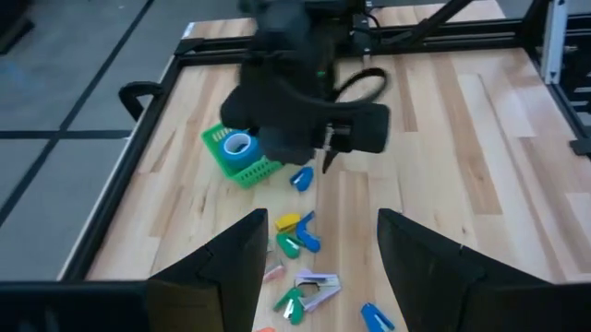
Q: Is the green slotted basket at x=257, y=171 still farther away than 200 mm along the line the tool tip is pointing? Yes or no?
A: Yes.
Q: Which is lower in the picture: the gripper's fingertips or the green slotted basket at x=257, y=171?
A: The gripper's fingertips.
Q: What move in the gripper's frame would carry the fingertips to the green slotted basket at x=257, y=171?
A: Left 72 mm / down 104 mm / forward 328 mm.
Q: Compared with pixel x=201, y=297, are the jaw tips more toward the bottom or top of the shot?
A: Top.
